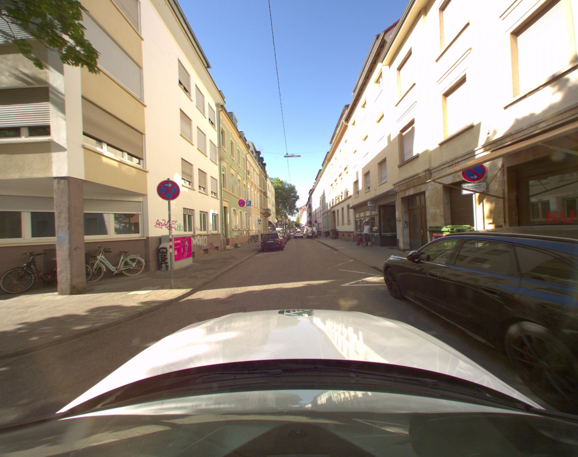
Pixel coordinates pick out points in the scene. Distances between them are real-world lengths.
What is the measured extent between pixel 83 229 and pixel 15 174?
208cm

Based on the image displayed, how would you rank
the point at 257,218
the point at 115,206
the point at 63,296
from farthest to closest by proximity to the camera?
1. the point at 257,218
2. the point at 115,206
3. the point at 63,296

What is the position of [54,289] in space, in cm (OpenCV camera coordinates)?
(-695, 180, 629)

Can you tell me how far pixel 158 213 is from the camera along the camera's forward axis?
30.7 feet

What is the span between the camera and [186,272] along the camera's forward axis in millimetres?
8616

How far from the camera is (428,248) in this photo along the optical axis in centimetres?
370

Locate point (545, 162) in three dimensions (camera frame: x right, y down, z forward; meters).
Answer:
(6.00, -1.52, 5.14)

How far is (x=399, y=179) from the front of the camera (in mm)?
11544

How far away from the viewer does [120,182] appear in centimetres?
739

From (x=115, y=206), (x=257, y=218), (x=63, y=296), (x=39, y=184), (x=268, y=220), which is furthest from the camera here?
(x=268, y=220)

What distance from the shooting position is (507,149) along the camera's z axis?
4478 millimetres

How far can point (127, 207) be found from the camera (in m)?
8.42

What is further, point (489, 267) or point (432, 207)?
point (432, 207)

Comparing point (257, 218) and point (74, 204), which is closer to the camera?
point (74, 204)

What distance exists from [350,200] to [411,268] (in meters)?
19.2

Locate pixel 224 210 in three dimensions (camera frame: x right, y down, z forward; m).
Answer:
(-6.03, -1.47, 19.12)

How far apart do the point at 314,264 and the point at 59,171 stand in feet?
28.4

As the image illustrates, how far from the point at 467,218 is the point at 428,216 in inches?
92.0

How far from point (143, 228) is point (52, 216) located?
98.3 inches

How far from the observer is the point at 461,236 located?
3067mm

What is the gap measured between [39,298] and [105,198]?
12.2 ft

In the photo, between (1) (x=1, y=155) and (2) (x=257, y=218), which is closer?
(1) (x=1, y=155)

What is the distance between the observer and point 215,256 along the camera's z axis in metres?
13.9
